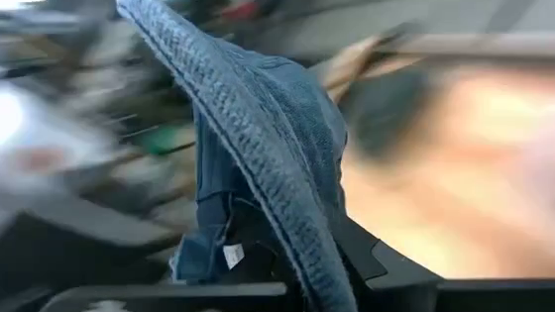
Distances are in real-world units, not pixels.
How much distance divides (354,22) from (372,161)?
2896 mm

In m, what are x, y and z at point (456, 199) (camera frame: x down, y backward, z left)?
(0.062, -0.451, -0.254)

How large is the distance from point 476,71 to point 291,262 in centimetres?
59.3

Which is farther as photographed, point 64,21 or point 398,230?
point 64,21

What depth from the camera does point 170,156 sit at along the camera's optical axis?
223.9cm

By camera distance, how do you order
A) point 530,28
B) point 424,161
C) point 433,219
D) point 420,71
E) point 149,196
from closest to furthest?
point 433,219 < point 424,161 < point 420,71 < point 530,28 < point 149,196

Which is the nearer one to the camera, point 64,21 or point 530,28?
point 530,28

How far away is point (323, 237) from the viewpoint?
66 mm

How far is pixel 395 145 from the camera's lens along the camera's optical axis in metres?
0.606

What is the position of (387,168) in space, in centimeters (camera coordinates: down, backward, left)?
(2.4, -59.5, -20.3)

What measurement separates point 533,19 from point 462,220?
158.4cm

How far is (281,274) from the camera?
0.199 ft

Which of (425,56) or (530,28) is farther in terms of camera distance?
(530,28)

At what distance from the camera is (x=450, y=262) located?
1.354 ft

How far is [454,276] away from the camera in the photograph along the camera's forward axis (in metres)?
0.399

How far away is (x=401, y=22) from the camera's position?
243.4cm

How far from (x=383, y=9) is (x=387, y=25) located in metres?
0.302

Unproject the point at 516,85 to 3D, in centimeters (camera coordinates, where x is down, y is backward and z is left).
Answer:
(-10.1, -45.6, -34.6)

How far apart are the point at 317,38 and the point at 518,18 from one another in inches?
96.85

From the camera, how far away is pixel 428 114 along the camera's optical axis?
57.4cm

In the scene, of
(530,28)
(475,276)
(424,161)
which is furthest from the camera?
(530,28)

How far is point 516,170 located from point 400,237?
0.597ft

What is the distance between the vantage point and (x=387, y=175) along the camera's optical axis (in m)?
0.586
